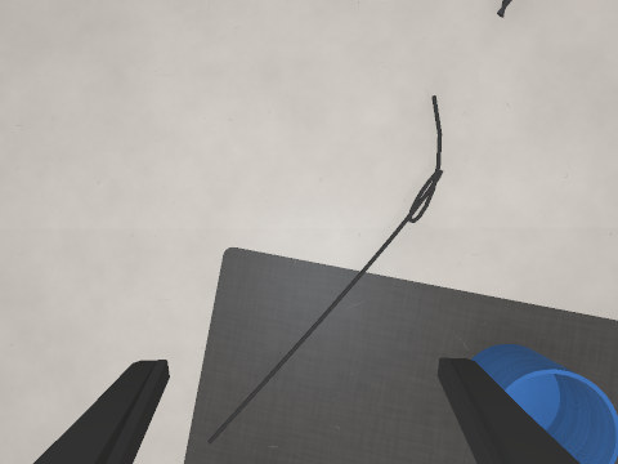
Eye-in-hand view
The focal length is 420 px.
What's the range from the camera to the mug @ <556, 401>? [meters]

0.357 meters.

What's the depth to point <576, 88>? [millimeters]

370 millimeters.

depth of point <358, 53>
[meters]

0.383 meters.

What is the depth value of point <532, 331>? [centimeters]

36.4 centimeters.

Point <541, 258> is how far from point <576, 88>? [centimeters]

14.9 centimeters.

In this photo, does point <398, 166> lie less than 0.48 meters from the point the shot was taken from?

Yes.

